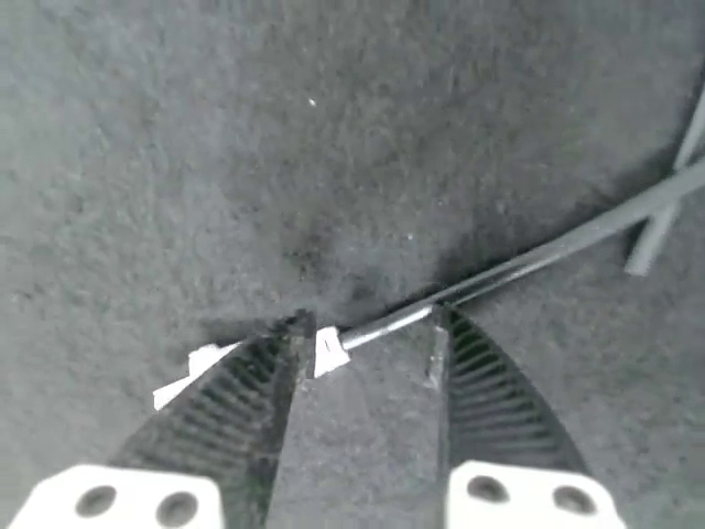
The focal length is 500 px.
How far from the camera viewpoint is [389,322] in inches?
5.08

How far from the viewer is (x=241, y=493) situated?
8.1cm

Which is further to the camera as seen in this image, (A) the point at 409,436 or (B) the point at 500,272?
(A) the point at 409,436

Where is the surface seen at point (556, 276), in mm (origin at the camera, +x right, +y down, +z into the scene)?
(49, 4, 117)

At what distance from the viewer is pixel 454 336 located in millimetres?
112

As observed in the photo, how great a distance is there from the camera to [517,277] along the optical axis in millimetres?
118

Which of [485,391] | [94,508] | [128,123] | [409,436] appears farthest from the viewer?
[409,436]

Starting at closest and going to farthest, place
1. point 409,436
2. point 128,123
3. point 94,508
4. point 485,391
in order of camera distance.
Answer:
point 94,508 < point 485,391 < point 128,123 < point 409,436

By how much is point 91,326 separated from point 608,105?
0.143m

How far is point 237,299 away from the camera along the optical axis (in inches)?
5.26

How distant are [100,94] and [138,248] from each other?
0.127 ft

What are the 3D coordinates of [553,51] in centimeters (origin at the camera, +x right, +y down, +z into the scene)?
(4.0, -4.0, 9.8)

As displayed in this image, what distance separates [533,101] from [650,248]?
0.138 feet

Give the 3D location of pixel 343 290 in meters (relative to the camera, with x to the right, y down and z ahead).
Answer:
(-0.001, 0.008, 0.127)

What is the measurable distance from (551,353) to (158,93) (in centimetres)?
11.2

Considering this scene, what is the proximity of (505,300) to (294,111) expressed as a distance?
66 millimetres

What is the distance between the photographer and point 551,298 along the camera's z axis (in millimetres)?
119

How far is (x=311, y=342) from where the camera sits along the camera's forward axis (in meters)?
0.121

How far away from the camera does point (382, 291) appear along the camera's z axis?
0.412 ft

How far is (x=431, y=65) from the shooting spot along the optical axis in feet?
0.335

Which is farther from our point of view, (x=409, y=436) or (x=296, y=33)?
(x=409, y=436)

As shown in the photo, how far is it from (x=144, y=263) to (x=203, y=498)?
7.7 centimetres
